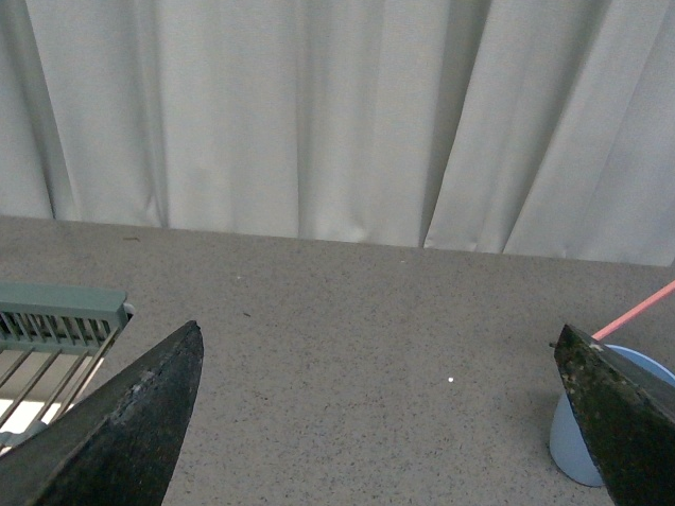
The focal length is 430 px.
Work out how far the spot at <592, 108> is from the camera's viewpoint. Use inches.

That's 21.1 in.

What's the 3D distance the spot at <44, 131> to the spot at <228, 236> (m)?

The distance is about 0.300 m.

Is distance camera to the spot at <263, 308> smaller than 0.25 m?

no

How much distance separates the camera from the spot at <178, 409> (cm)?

It's 8.7 cm away.

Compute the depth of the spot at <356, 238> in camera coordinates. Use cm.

The depth is 67.0 cm.

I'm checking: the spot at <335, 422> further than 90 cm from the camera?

no

